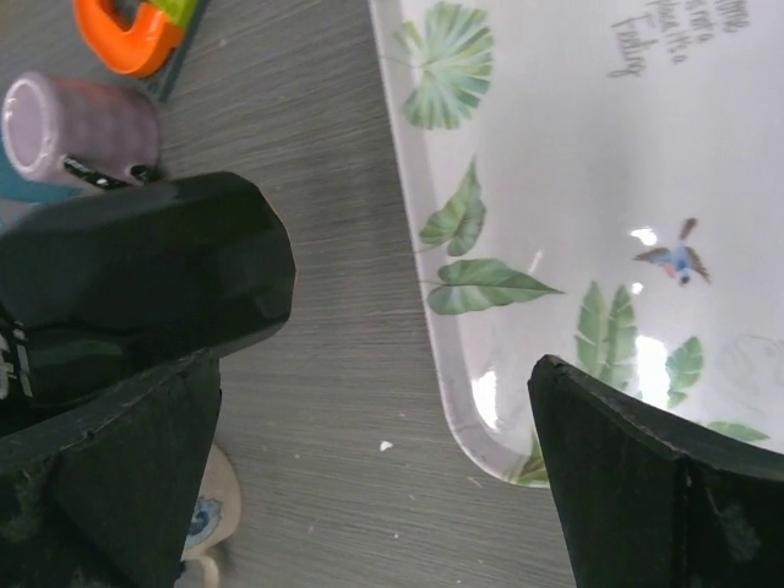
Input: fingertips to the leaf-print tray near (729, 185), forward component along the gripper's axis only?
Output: About 10.6 cm
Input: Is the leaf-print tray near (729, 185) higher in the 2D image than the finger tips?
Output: Yes
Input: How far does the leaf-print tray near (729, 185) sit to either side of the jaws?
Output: 15.6 cm right
